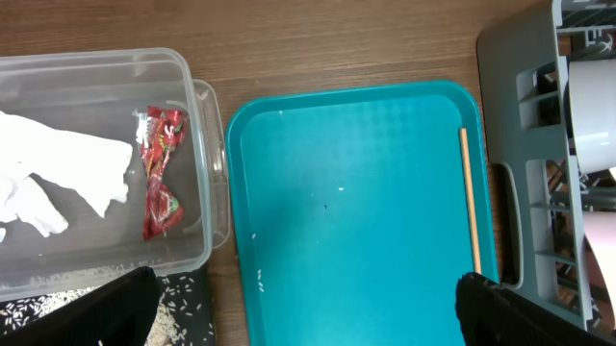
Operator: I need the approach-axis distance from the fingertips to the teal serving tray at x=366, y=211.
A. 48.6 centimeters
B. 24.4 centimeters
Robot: B.
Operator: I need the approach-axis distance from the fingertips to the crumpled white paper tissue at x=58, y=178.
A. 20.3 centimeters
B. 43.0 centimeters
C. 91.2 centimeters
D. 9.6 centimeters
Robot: A.
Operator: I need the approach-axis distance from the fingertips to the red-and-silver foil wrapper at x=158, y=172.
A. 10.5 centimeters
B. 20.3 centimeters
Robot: B.
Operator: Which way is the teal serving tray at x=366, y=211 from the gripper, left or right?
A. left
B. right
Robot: B.
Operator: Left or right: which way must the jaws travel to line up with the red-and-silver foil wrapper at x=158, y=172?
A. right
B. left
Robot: B.
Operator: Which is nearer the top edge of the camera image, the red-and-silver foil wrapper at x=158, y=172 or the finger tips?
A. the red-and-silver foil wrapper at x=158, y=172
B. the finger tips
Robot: A.
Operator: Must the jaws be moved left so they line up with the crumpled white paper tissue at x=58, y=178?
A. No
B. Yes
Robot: B.
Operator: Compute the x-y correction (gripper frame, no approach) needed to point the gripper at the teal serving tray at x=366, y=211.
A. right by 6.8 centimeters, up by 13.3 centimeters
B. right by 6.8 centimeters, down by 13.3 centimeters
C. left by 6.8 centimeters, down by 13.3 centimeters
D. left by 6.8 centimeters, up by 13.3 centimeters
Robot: B.
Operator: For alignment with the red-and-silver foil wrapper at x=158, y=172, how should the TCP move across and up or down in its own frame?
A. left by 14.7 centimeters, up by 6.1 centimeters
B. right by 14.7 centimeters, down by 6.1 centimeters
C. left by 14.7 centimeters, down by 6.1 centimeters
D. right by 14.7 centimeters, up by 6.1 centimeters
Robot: C.
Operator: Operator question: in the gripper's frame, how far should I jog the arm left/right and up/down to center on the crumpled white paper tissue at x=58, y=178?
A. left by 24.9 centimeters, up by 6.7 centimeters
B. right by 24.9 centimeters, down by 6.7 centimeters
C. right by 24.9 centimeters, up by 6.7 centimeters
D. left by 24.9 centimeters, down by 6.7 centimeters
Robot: D.
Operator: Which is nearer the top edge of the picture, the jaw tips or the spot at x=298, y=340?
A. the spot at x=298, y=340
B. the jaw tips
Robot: B.
